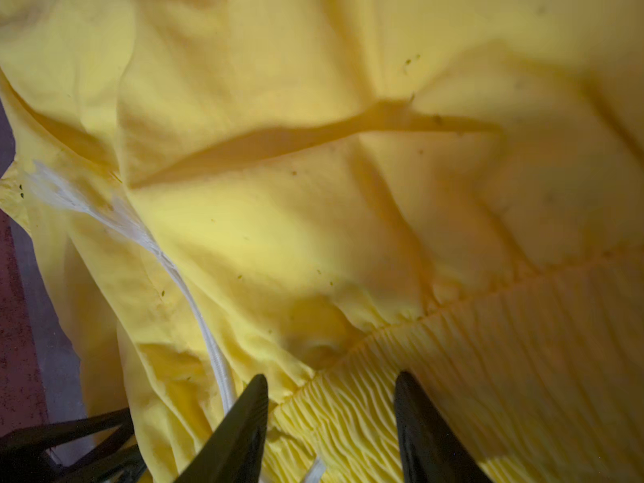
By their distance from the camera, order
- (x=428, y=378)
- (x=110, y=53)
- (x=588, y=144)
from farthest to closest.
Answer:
1. (x=110, y=53)
2. (x=428, y=378)
3. (x=588, y=144)

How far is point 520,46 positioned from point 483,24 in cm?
1.1

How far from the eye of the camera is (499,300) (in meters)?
0.079

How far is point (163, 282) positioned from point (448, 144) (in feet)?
0.564

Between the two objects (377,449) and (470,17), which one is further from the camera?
(377,449)

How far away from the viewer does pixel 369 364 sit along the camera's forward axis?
99mm

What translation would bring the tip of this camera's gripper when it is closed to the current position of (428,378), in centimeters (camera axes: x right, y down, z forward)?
(3.4, -0.6, -0.6)

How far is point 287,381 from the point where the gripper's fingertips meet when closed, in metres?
0.027

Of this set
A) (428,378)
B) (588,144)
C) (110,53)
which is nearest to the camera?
(588,144)

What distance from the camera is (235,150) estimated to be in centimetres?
10.4

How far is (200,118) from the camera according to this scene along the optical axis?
4.23 inches

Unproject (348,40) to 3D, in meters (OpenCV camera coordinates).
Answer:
(0.009, -0.059, 0.083)

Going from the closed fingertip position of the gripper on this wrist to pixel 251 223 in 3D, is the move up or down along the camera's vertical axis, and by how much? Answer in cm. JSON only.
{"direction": "up", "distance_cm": 5.5}

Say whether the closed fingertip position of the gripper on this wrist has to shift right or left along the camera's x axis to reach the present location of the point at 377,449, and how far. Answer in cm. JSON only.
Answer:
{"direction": "right", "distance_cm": 1.9}

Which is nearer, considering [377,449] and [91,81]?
[377,449]

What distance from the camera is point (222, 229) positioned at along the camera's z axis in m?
0.109

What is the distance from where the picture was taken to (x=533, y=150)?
71mm

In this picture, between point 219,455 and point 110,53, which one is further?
point 110,53

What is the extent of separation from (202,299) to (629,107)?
0.159 m

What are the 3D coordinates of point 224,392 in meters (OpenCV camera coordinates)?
(-0.049, 0.071, 0.140)

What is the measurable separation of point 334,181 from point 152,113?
87 millimetres

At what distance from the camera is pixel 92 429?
0.211 metres

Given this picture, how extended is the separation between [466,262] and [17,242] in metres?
0.699

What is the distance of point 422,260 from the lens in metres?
0.088

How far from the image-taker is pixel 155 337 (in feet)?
0.573

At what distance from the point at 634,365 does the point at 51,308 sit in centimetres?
58.3

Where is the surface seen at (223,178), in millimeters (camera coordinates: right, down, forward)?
(-36, -22, 100)
